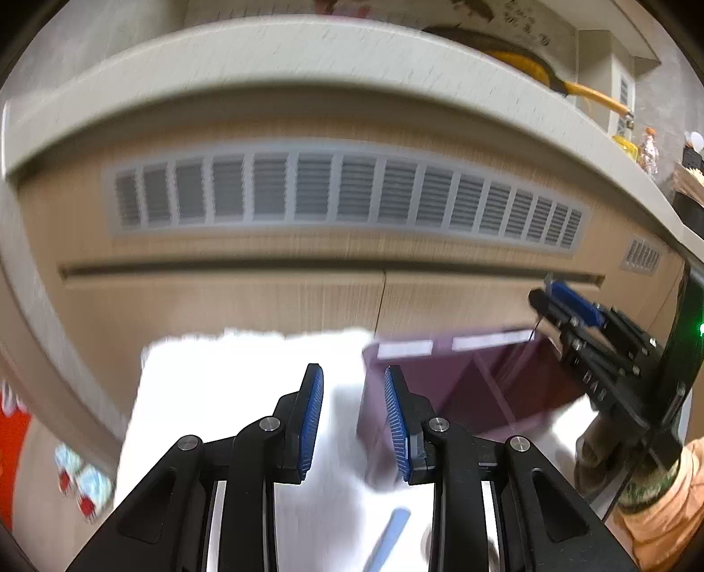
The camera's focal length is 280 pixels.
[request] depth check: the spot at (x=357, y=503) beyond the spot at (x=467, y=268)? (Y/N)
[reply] N
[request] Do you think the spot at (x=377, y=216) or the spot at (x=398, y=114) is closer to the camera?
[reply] the spot at (x=398, y=114)
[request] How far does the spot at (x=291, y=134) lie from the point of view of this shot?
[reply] 7.6 in
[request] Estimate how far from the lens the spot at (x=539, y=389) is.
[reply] 8.0 in
